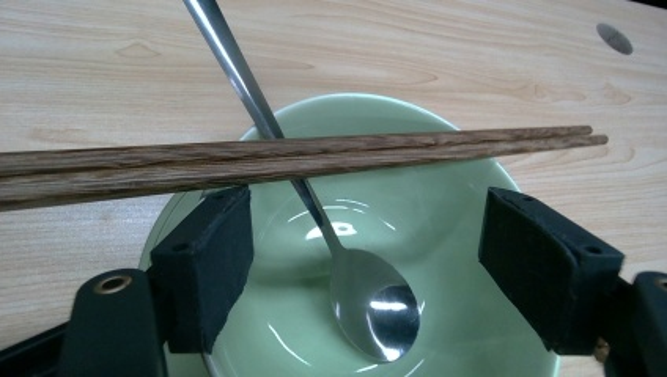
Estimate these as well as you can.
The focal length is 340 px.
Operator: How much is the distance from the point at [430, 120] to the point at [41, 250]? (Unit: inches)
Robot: 6.5 inches.
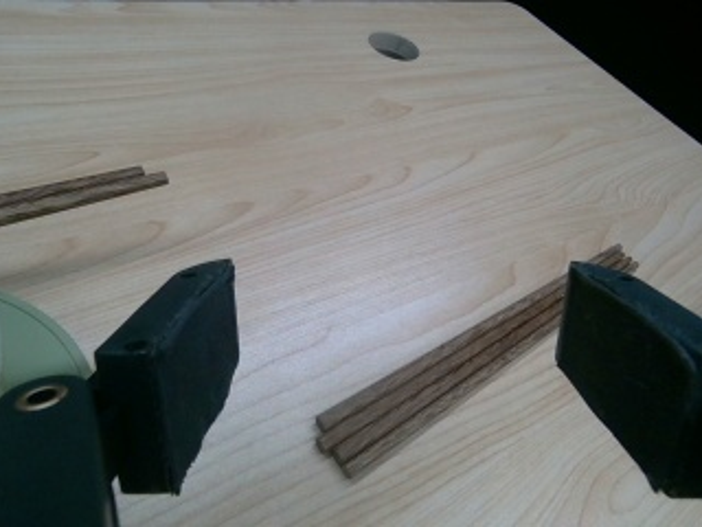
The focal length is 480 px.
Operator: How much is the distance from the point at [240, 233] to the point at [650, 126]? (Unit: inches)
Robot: 17.1 inches.
